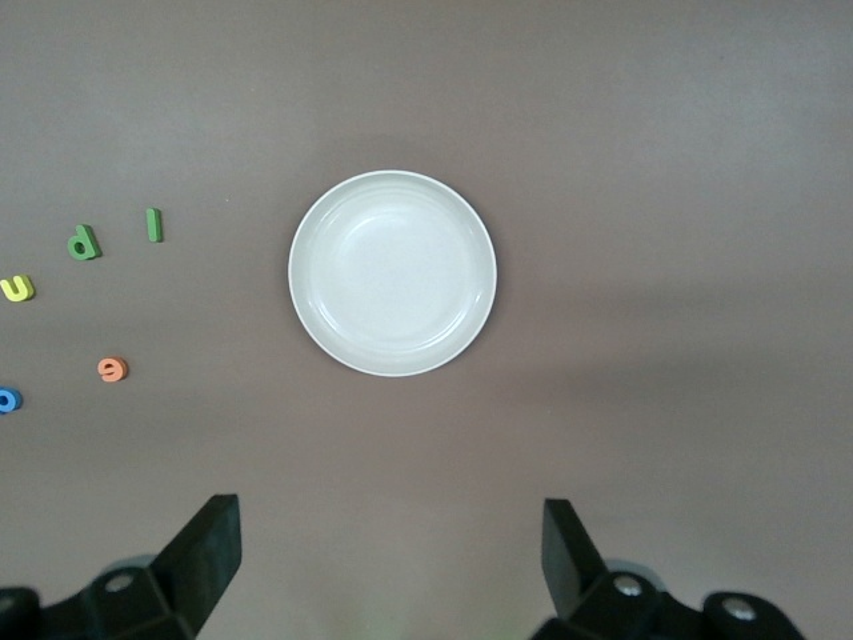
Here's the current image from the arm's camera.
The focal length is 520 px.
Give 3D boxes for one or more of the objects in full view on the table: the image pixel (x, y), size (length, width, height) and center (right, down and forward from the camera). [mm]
white plate: [392, 272]; [195, 193, 18]; [-34, -43, 508] mm

